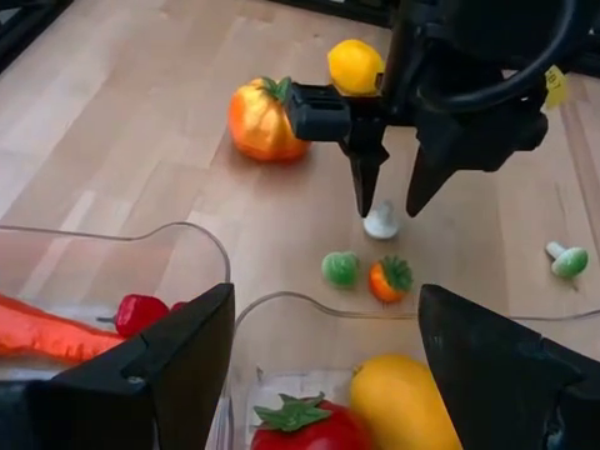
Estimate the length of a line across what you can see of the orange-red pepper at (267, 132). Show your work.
Real span ≈ 7.3 cm
Endpoints: (252, 80), (277, 162)
Span in the image = √((277 − 252)² + (162 − 80)²) = 86 px
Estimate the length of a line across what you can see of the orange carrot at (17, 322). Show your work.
Real span ≈ 3.4 cm
Endpoints: (11, 356), (22, 301)
Span in the image = √((22 − 11)² + (356 − 301)²) = 56 px
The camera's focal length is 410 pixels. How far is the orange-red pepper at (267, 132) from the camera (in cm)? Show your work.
Depth = focal length × real span / span in the image = 410 × 7.3 / 86 = 34.8 cm
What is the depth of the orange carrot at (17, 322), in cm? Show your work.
Depth = focal length × real span / span in the image = 410 × 3.4 / 56 = 24.9 cm
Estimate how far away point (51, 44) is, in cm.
43.9
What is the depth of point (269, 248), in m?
0.334
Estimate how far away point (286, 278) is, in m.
0.321
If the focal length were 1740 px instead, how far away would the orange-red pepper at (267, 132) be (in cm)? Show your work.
Depth = focal length × real span / span in the image = 1740 × 7.3 / 86 = 147.7 cm
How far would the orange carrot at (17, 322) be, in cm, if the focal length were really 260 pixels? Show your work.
Depth = focal length × real span / span in the image = 260 × 3.4 / 56 = 15.8 cm
